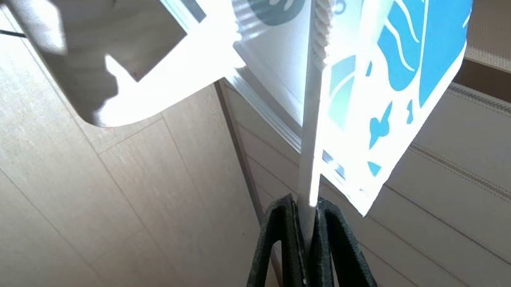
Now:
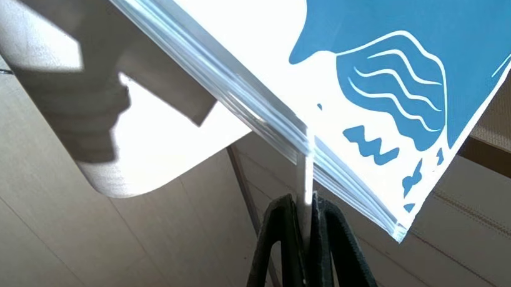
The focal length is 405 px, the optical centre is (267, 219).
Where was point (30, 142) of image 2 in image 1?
[26, 107]
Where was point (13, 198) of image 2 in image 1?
[8, 164]
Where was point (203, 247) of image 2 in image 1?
[201, 221]
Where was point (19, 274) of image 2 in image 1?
[15, 243]
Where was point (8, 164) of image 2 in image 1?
[3, 129]
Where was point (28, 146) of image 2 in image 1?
[23, 111]
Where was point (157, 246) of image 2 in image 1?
[155, 218]
